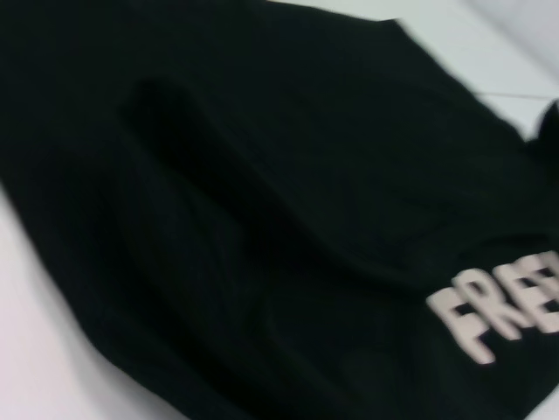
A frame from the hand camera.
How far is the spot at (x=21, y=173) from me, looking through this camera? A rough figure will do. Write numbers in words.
Two hundred fifty-four millimetres.
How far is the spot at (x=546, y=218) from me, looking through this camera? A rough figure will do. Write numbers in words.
Four hundred twenty-seven millimetres.
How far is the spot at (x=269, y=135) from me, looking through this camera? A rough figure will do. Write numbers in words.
Three hundred seventy-one millimetres.
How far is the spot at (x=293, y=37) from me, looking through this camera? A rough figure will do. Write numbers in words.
Five hundred two millimetres.
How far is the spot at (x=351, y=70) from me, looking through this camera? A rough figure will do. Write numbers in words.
Five hundred two millimetres.
